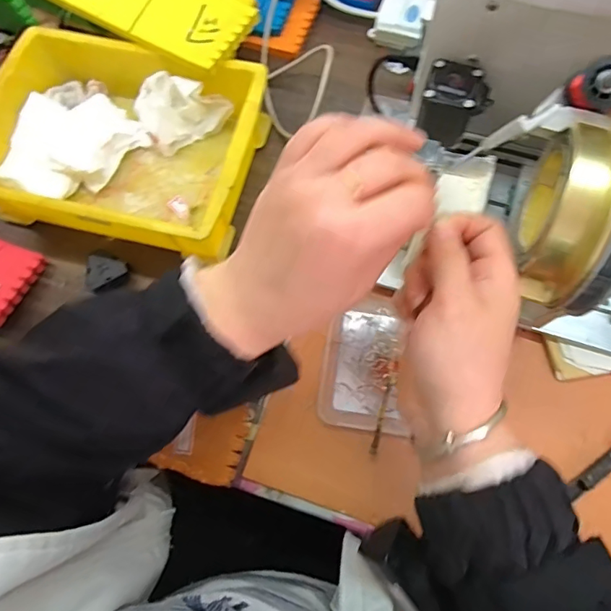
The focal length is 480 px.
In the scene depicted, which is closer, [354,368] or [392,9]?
[354,368]

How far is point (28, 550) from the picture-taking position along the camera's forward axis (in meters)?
0.233

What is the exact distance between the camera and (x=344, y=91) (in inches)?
19.20

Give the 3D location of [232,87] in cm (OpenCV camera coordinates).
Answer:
(-6.7, -20.5, 43.2)

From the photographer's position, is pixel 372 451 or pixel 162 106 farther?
pixel 162 106

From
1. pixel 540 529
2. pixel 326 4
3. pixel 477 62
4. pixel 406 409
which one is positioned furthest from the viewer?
pixel 326 4

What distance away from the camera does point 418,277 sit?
0.921ft

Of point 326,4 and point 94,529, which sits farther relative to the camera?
point 326,4

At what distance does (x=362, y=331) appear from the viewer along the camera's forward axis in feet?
1.347

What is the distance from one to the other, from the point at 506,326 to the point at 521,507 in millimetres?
89

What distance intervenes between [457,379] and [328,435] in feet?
0.577

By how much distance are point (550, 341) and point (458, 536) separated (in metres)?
0.208

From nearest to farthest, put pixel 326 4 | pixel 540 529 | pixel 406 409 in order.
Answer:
pixel 540 529, pixel 406 409, pixel 326 4

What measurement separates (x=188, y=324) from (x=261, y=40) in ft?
1.210

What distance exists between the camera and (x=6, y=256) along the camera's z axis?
1.470 feet

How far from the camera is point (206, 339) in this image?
0.845ft

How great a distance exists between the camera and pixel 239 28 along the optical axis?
416 millimetres

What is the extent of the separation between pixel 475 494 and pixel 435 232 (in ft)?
0.457

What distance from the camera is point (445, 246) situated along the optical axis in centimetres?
26.4

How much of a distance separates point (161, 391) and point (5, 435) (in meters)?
0.075

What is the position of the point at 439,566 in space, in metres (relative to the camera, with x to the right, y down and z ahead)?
(0.071, 0.136, 0.259)

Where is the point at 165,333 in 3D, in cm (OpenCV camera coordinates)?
(-7.2, 1.3, 24.8)

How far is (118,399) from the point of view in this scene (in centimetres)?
24.2
